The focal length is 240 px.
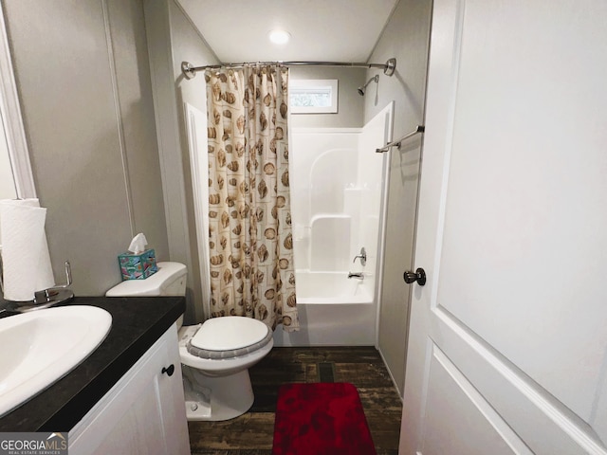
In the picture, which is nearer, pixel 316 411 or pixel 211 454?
pixel 211 454

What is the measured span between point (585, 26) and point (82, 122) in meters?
1.46

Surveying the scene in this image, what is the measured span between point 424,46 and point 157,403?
183 centimetres

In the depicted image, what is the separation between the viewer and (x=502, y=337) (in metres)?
0.56

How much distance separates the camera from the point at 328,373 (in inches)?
67.6

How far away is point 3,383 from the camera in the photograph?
534 millimetres

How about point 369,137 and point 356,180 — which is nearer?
point 369,137

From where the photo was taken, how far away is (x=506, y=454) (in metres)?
0.54

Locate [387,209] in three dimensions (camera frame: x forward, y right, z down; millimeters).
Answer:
(1757, 623, -130)

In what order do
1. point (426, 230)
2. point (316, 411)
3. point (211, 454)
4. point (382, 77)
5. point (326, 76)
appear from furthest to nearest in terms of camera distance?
point (326, 76) > point (382, 77) > point (316, 411) > point (211, 454) > point (426, 230)

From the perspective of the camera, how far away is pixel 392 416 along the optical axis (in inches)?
55.0

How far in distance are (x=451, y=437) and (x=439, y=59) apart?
1.19 metres

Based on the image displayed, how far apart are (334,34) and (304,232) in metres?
1.73

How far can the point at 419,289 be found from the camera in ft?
2.99

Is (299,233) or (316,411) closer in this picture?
(316,411)

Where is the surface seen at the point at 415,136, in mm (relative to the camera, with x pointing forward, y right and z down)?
(1277, 606, -489)

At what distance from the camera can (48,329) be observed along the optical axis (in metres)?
0.67

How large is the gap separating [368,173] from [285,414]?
1.91m

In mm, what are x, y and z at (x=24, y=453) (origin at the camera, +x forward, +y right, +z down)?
(390, -461, 373)

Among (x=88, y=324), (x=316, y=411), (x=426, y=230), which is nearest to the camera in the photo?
(x=88, y=324)

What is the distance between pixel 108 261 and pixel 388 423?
67.4 inches

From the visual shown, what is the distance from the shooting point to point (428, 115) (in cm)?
85

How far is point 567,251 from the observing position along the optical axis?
1.37 ft
